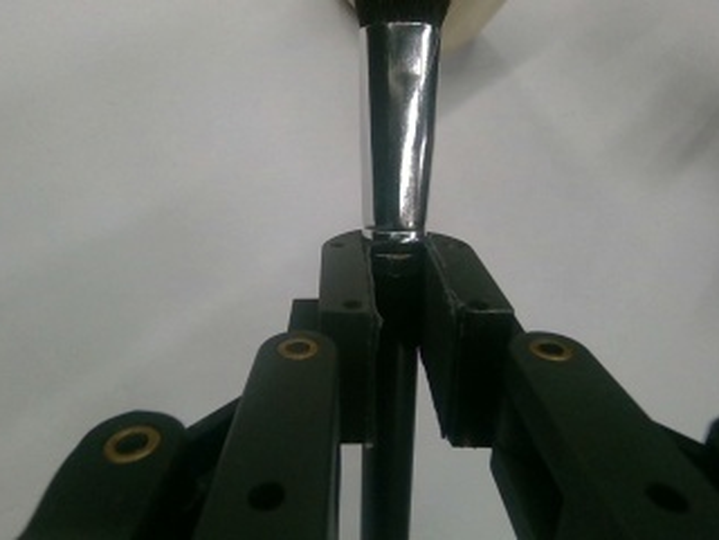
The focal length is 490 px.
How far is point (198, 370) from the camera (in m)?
0.175
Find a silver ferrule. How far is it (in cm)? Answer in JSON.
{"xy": [398, 43], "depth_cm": 7.7}
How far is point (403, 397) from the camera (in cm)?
9.7
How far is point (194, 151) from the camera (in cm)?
20.7
